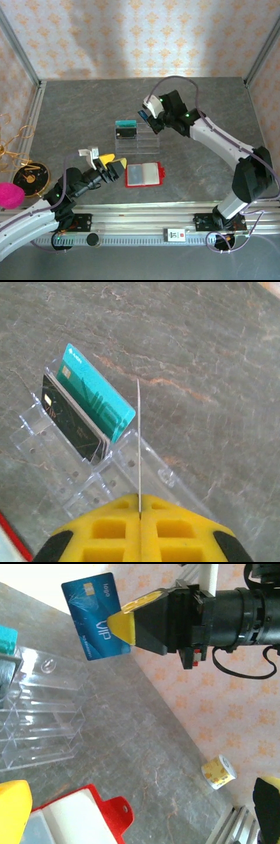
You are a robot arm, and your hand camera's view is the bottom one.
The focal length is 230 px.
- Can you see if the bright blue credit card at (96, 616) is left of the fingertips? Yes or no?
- yes
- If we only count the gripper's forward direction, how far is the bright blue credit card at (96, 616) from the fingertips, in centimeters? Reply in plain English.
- In the pointing direction, the distance still to close between the jaws and the bright blue credit card at (96, 616) is 18.9 cm.
